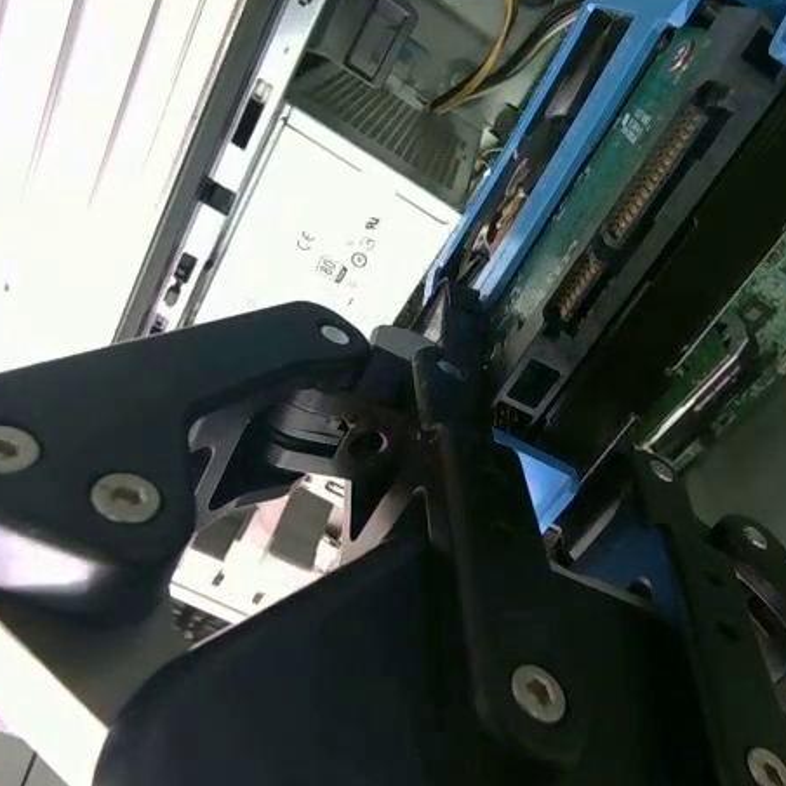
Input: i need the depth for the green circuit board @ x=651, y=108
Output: approx. 11.2 cm
